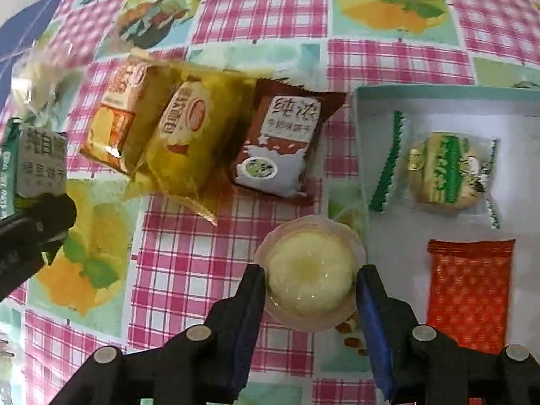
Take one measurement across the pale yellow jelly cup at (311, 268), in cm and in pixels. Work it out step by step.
Real span: about 4.7 cm
Edges: (300, 217), (326, 329)
Span in the image = sqrt((326 - 300)^2 + (329 - 217)^2) = 115 px
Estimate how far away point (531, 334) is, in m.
0.15
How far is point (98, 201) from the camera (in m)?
0.21
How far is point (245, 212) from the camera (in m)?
0.20
